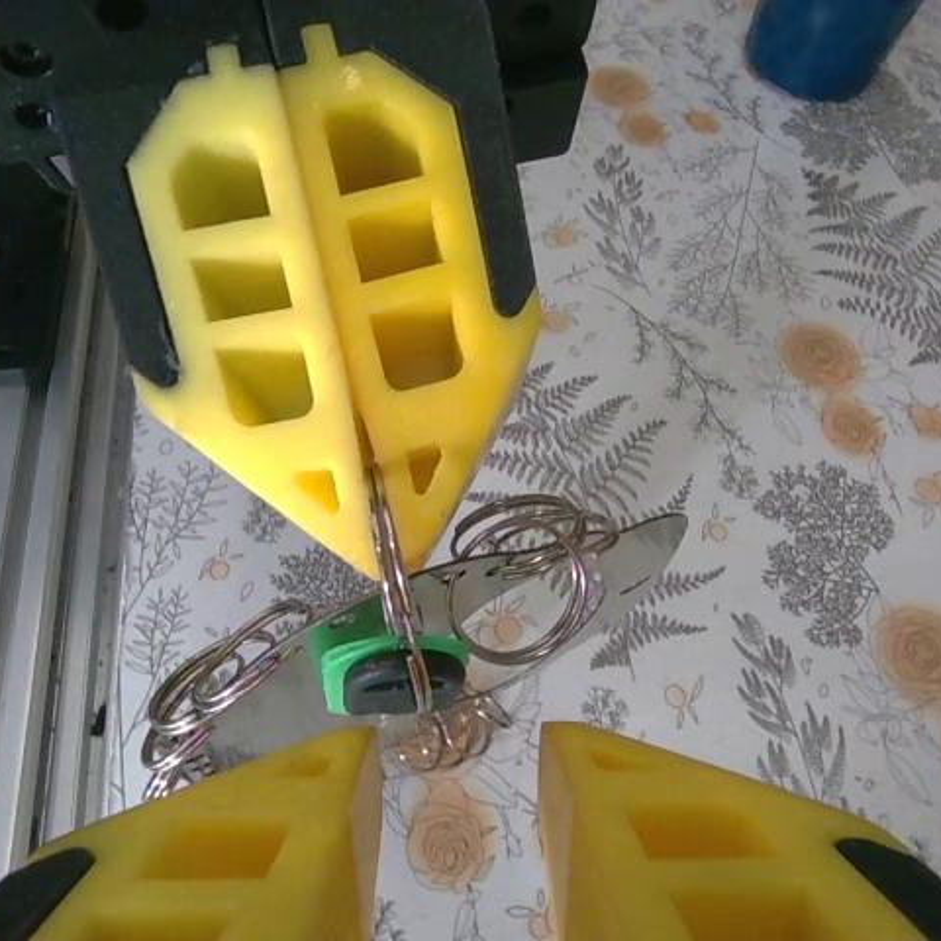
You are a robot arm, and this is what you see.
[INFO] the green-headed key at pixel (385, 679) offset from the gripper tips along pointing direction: 18 millimetres
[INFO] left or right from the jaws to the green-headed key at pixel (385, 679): Left
